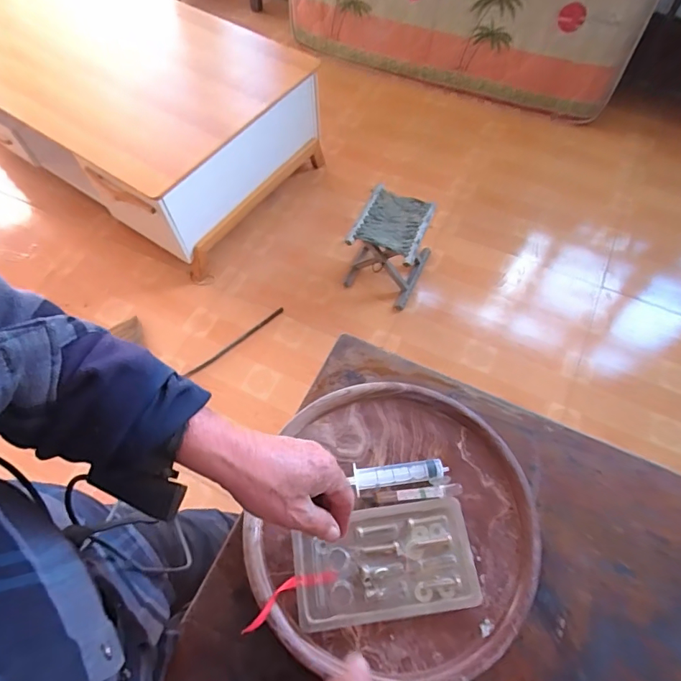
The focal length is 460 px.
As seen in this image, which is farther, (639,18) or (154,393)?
(639,18)

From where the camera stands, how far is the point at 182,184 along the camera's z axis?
1.331 m

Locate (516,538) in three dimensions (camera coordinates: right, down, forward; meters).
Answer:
(0.182, 0.206, 0.482)

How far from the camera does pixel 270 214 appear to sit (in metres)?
1.745

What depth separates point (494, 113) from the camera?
1.981 meters

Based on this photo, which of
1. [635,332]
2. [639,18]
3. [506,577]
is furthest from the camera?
[635,332]

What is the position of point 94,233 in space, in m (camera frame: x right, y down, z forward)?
(-0.917, -0.400, 1.728)

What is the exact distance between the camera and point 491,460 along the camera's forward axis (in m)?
0.520

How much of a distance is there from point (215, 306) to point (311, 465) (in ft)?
4.425

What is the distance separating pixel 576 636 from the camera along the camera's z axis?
45.1 centimetres

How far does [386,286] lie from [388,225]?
0.731ft

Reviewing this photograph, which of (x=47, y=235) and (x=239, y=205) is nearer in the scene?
(x=239, y=205)

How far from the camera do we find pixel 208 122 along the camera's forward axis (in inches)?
55.23

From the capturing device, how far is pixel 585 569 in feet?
1.587

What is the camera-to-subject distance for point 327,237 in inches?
66.23

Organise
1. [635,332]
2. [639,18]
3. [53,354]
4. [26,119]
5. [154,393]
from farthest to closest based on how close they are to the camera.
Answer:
[635,332] → [639,18] → [26,119] → [154,393] → [53,354]

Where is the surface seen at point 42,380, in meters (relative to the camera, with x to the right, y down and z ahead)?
(-0.194, 0.026, 0.301)

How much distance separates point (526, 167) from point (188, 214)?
1.288m

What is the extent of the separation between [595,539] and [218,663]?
407 millimetres

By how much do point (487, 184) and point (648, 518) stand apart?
1.544 meters

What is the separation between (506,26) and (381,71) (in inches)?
21.69

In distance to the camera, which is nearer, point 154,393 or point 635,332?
point 154,393

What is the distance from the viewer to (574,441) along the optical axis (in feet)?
1.786
